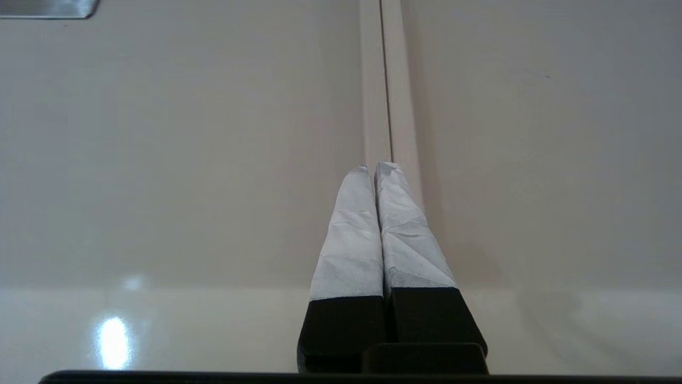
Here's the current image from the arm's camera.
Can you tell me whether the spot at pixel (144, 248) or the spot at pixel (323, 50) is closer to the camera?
The spot at pixel (144, 248).
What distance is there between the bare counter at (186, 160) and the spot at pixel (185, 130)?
My estimate is 1.8 cm.
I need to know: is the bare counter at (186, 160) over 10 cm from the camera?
Yes
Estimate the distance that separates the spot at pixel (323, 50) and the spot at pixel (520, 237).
Around 14.1 cm, point to point.
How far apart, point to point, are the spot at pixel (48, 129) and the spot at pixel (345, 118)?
My estimate is 15.5 cm.
